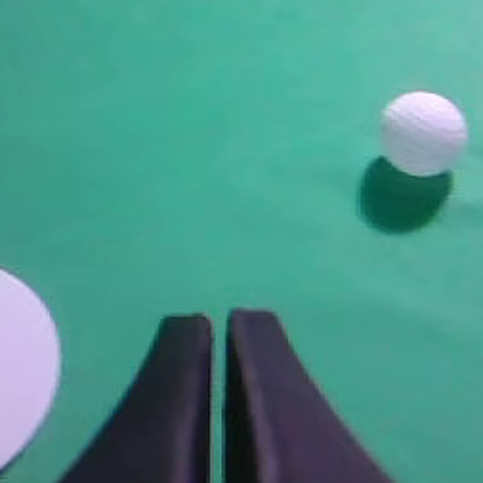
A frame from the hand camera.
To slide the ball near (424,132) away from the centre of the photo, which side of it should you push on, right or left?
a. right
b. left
b
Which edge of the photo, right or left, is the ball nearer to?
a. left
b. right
b
